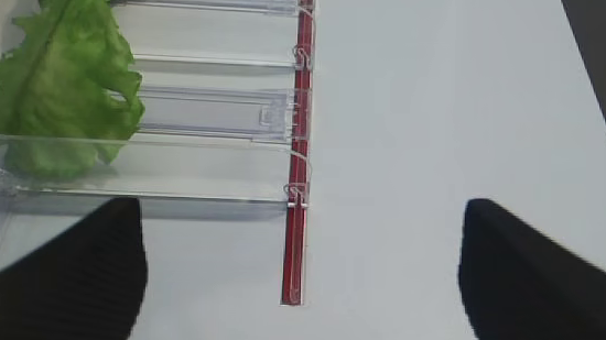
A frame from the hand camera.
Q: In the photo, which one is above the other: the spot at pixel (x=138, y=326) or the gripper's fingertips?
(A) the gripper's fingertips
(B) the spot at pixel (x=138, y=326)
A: A
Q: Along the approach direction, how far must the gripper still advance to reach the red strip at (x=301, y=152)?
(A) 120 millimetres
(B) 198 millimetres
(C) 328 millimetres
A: B
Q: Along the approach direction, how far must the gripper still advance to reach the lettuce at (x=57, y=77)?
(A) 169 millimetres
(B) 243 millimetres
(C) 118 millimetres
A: A
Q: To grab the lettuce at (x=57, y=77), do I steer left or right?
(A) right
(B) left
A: B
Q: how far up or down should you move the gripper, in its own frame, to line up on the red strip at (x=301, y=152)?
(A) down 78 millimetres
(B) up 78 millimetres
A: A
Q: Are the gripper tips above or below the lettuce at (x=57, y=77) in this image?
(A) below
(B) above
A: A
